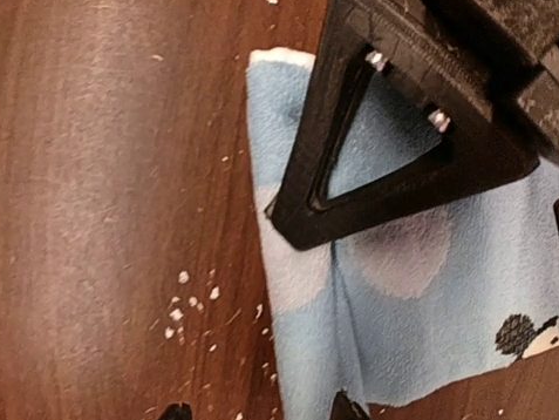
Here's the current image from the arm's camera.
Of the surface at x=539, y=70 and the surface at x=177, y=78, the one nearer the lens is the surface at x=539, y=70.
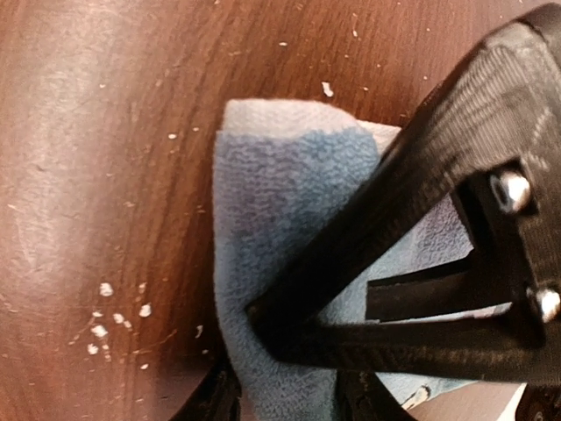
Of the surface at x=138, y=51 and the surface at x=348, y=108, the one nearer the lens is the surface at x=138, y=51.
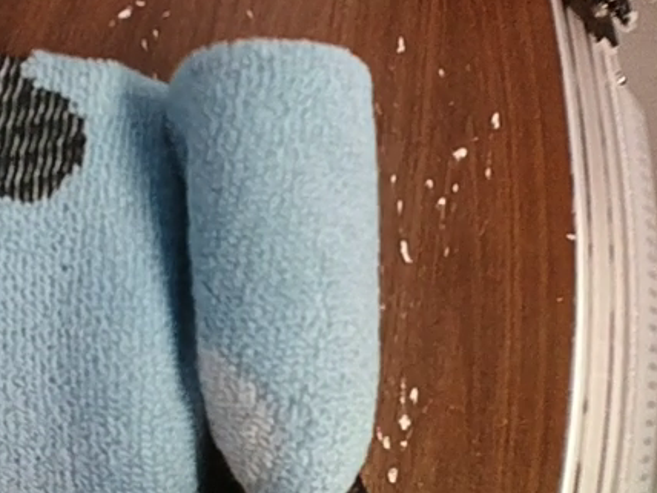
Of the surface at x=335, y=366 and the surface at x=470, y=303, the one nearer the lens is the surface at x=335, y=366.
